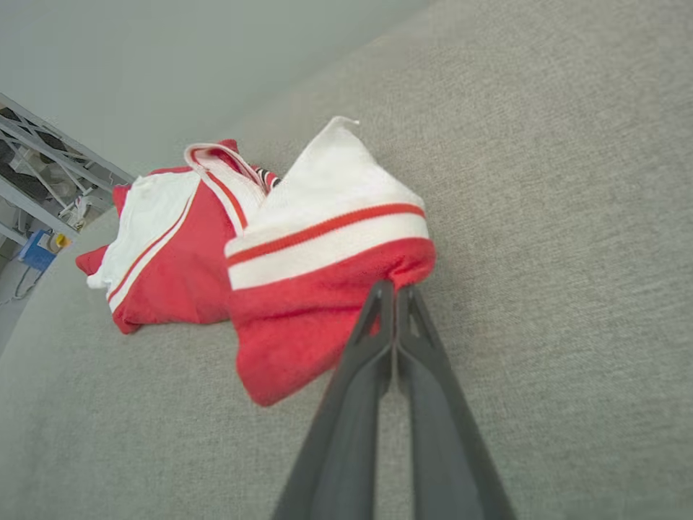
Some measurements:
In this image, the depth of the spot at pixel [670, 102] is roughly 5.3 inches.
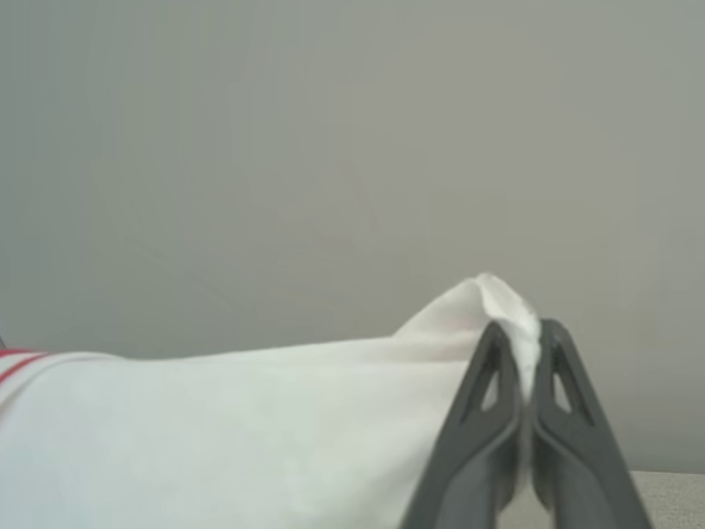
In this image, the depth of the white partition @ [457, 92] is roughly 20.0 inches.
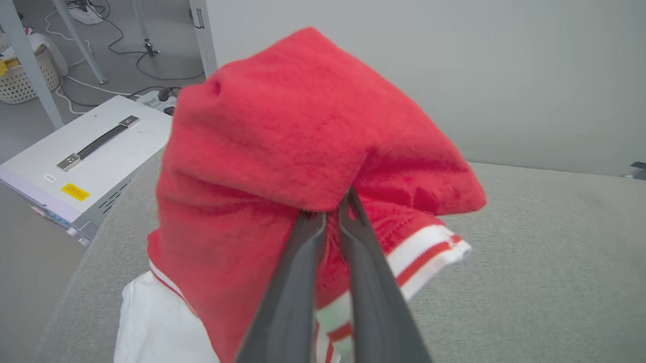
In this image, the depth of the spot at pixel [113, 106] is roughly 23.5 inches.
